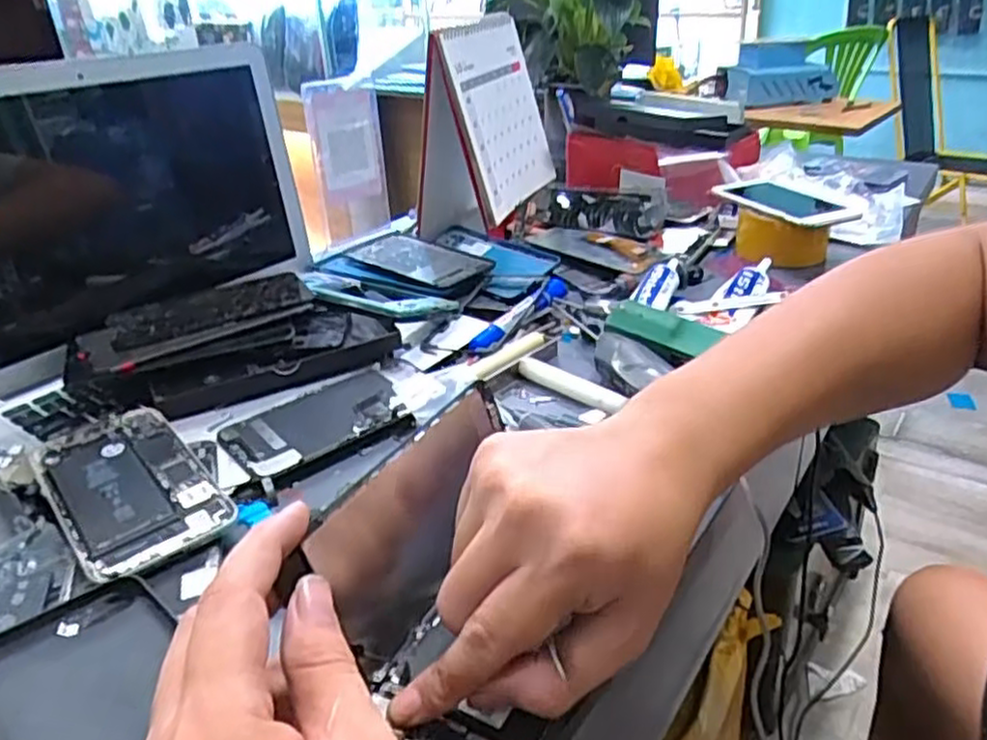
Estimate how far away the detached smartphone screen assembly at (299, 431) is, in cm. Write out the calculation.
Opposite edges: (231, 458), (395, 391)
Real size ≈ 12.1 cm
Apparent size = √((395 − 231)² + (458 − 391)²) = 177 px
Focal length ≈ 730 px
Depth = focal length × real size / apparent size = 730 × 12.1 / 177 = 49.9 cm
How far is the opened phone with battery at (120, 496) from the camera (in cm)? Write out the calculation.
Opposite edges: (59, 525), (198, 458)
Real size ≈ 9.1 cm
Apparent size = √((198 − 59)² + (525 − 458)²) = 154 px
Depth = focal length × real size / apparent size = 730 × 9.1 / 154 = 43.1 cm
